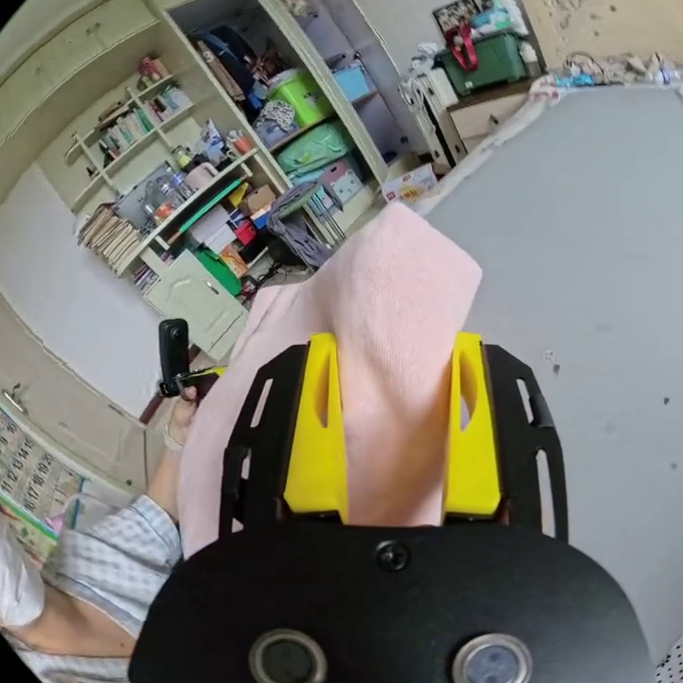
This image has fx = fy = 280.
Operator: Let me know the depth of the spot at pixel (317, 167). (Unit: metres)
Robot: It's 2.179 m away.
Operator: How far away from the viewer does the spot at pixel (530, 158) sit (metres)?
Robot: It's about 0.429 m away.
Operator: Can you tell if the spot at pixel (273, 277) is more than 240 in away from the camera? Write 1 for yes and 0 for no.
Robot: 0
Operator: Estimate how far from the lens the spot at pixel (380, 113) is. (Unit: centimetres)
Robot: Maybe 235.2 cm.
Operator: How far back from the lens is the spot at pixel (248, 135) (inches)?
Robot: About 70.8 in from the camera.
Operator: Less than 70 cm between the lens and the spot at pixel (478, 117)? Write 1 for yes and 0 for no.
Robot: 0
